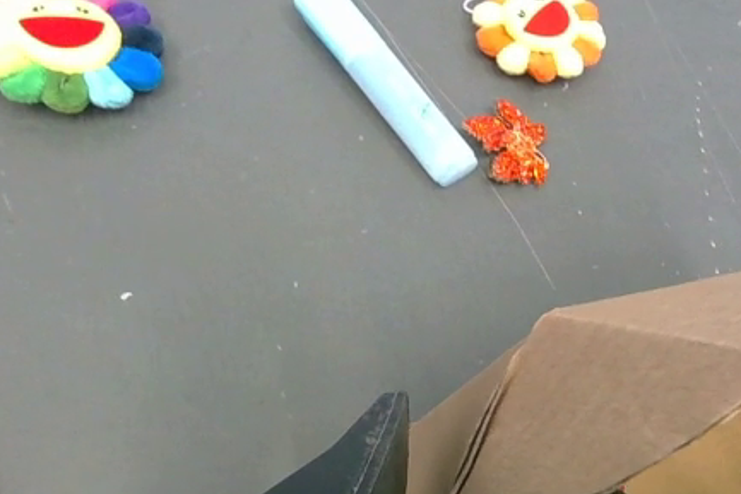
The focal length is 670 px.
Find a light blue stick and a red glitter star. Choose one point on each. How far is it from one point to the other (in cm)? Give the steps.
Light blue stick: pixel (322, 4), depth ≈ 30.7 cm
Red glitter star: pixel (505, 132), depth ≈ 31.5 cm
Gap in the image plane ≈ 10.3 cm
Depth gap = 31.5 − 30.7 = 0.8 cm
Straight-line distance = √(gap in the image plane² + depth gap²) = √(10.3² + 0.8²) = 10.3 cm
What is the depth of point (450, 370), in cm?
27.0
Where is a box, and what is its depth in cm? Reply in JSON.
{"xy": [664, 423], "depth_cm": 8.1}
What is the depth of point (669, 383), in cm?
8.3
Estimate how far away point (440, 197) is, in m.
0.30
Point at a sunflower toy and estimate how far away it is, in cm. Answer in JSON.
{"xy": [55, 43], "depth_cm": 26.2}
